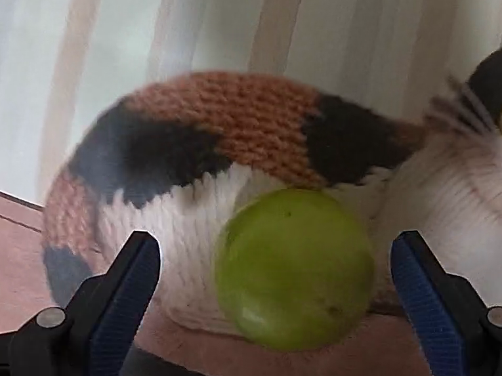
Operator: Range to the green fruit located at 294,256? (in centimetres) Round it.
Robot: 11 centimetres
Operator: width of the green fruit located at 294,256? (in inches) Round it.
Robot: 2 inches
